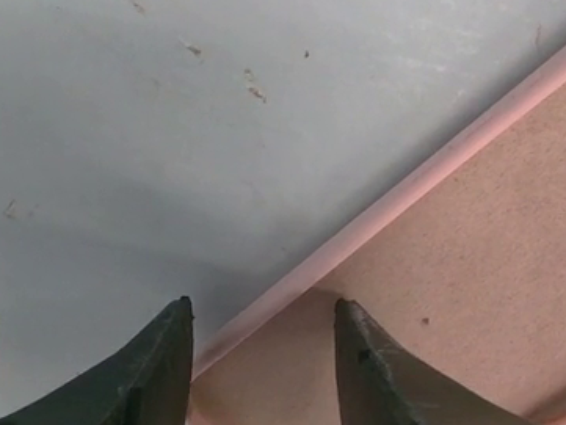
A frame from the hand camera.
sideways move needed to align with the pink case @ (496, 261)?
56 mm to the right

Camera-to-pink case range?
146 mm

